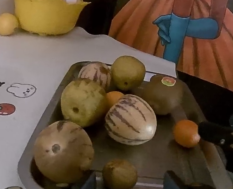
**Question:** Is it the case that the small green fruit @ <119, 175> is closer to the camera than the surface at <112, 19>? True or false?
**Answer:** true

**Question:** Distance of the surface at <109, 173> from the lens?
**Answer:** 16.5 cm

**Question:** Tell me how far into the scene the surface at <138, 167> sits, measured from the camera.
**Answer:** 20.6 cm

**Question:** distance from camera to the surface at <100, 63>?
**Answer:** 31.8 cm

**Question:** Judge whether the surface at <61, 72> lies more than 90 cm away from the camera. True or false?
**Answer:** false

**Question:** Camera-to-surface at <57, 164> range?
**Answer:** 15.3 cm

